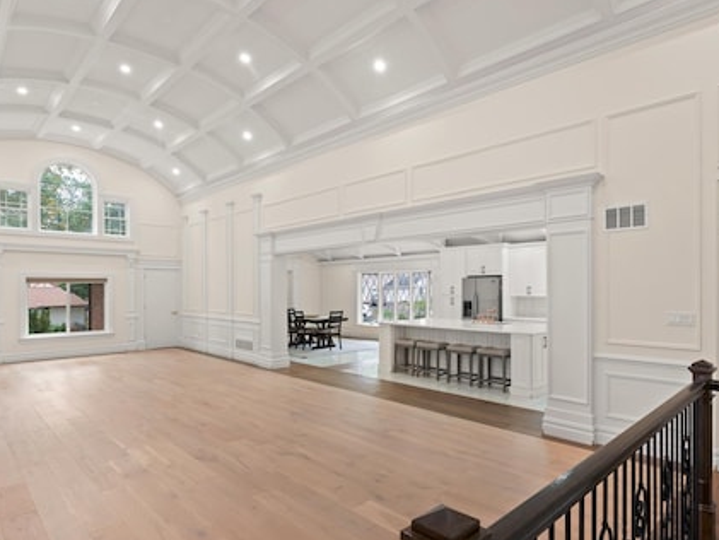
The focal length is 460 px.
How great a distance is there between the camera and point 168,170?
11.7 m

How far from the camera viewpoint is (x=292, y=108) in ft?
25.5

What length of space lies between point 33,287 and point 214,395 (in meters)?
7.15

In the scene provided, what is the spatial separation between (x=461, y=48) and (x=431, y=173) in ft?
4.84

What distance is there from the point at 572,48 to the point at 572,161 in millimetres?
1101

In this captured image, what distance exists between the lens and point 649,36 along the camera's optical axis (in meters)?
4.09

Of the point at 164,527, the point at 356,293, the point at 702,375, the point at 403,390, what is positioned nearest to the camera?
the point at 702,375

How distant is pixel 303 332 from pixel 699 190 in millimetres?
9291

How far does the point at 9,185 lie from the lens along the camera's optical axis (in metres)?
10.4

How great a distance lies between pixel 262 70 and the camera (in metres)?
7.17

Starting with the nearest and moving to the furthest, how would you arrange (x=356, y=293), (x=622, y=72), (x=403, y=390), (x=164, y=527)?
(x=164, y=527), (x=622, y=72), (x=403, y=390), (x=356, y=293)

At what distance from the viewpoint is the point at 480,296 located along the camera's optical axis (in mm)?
10409

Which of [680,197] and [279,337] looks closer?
[680,197]

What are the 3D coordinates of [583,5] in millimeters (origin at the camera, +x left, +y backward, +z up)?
(-2129, -4349, 2488)

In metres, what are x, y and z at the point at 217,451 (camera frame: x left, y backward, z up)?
(1.31, -4.33, -1.71)

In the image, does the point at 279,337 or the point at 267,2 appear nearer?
the point at 267,2

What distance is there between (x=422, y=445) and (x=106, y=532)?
2658mm

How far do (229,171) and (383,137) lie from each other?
458cm

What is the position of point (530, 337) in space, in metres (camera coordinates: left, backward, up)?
(-2.41, -6.28, -0.95)

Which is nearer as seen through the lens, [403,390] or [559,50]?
[559,50]

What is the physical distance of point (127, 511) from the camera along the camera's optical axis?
317 centimetres

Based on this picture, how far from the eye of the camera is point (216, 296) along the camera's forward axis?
10853 millimetres

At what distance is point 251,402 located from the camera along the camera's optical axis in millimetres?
6224
